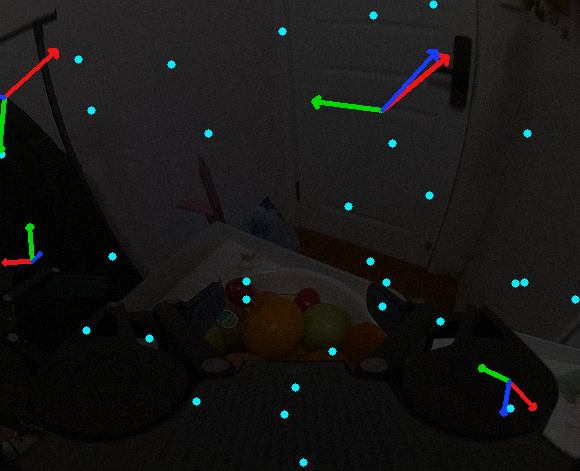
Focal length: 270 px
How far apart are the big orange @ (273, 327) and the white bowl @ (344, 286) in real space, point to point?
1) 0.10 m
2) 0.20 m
1
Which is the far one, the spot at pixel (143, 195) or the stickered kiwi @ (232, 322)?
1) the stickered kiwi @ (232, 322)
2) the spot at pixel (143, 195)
2
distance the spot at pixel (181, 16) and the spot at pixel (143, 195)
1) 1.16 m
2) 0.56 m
2
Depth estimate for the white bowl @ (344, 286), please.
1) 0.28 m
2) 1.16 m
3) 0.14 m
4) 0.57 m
1
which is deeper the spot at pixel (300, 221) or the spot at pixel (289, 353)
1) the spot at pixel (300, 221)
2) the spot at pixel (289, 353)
1
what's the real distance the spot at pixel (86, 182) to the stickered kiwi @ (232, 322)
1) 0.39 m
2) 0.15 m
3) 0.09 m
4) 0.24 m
1
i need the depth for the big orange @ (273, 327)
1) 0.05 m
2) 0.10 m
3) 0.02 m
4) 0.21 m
4
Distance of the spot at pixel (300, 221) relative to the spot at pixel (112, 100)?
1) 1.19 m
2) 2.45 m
1
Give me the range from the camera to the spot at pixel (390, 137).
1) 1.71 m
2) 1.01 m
2
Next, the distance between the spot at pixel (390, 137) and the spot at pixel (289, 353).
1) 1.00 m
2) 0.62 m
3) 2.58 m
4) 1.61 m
1
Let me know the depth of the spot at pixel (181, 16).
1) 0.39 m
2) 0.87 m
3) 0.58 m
3
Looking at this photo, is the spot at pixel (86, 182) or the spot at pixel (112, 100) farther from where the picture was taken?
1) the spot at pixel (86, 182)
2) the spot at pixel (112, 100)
2
